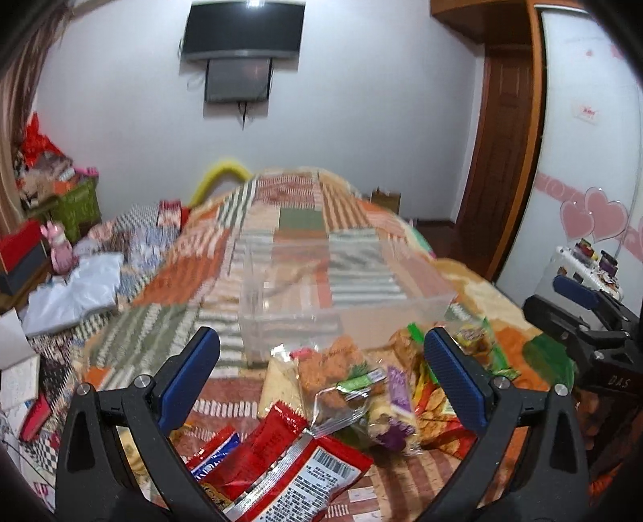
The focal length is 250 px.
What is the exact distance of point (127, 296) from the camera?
513 millimetres

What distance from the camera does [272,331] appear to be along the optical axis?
0.775ft

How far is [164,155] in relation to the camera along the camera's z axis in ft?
4.081

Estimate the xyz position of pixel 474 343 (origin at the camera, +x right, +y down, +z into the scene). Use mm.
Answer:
(154, 85, 205)

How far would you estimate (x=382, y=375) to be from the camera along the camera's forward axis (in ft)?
0.580

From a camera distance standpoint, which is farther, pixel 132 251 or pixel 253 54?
pixel 253 54

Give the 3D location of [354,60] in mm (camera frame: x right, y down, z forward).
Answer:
(224, -1370, 1281)

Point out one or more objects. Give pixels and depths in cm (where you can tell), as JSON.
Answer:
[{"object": "clear plastic bin", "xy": [342, 292]}, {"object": "TV", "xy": [240, 29]}, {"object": "wooden door", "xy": [506, 160], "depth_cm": 153.1}, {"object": "red packet", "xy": [297, 470], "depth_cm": 11.3}, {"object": "bedspread", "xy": [305, 217], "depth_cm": 60.9}]

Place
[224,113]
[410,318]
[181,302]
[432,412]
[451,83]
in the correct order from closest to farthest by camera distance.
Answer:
[432,412], [410,318], [181,302], [224,113], [451,83]

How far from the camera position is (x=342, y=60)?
49.84 inches

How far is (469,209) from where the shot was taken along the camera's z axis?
6.742 ft

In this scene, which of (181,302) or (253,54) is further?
(253,54)

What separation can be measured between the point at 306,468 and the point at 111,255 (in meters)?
0.919

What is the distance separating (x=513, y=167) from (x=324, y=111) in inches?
61.90

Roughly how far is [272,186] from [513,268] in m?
1.382

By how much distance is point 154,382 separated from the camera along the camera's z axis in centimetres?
6.2

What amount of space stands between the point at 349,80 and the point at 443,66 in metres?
0.954

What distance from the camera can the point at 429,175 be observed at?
198.3cm
